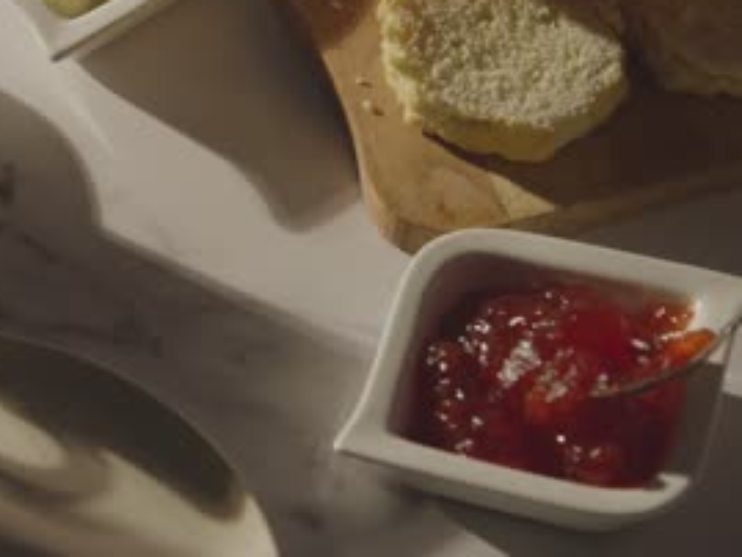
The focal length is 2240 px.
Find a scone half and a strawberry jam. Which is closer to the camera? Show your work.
Scone half: at (500, 59), depth ≈ 73.9 cm
Strawberry jam: at (550, 381), depth ≈ 65.5 cm
Compare the depths: 65.5 < 73.9
Closer: strawberry jam
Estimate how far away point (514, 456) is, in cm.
65.1
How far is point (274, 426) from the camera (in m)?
0.69
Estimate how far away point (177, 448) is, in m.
0.65
